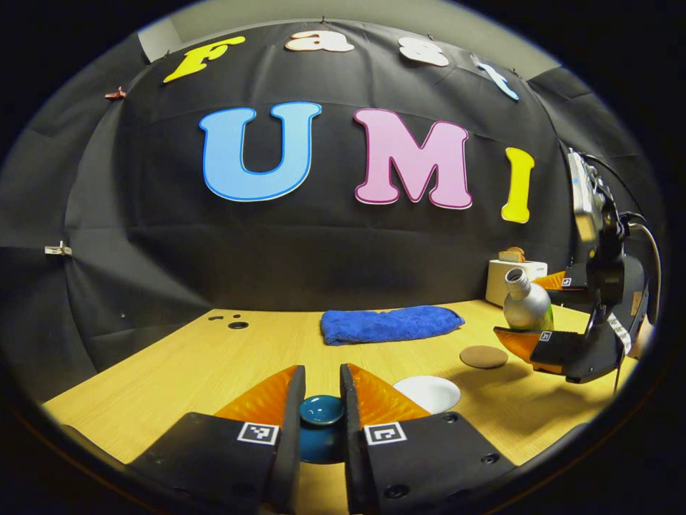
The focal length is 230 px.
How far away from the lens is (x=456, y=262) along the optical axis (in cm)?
66.6

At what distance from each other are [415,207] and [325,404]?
602mm

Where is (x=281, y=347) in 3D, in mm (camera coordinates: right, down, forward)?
(-122, 208, 422)

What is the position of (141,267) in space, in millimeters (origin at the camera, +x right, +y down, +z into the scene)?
(-592, 29, 481)

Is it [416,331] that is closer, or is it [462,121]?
[416,331]

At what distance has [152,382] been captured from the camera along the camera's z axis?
0.204 metres

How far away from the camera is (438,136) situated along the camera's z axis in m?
0.557

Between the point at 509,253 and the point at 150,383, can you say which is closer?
the point at 150,383

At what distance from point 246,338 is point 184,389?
0.231 meters

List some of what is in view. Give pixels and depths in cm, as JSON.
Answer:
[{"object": "round brown coaster", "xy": [484, 356], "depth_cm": 33.4}, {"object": "white cup", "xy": [427, 393], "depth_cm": 21.2}, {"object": "blue cloth", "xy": [391, 323], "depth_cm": 49.8}, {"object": "small dark-blue glossy lid", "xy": [321, 410], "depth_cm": 8.9}, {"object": "table", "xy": [166, 373], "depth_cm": 24.3}]

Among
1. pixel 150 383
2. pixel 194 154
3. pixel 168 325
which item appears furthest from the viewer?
pixel 168 325

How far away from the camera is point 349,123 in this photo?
0.527m

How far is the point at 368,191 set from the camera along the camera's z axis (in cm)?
57.4

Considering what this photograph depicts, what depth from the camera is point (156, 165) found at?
0.447 m

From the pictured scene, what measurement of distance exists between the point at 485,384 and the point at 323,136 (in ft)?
2.278

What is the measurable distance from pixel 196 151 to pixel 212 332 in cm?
54.5

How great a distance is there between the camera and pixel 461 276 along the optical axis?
68.0 centimetres

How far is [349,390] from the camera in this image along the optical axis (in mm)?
99
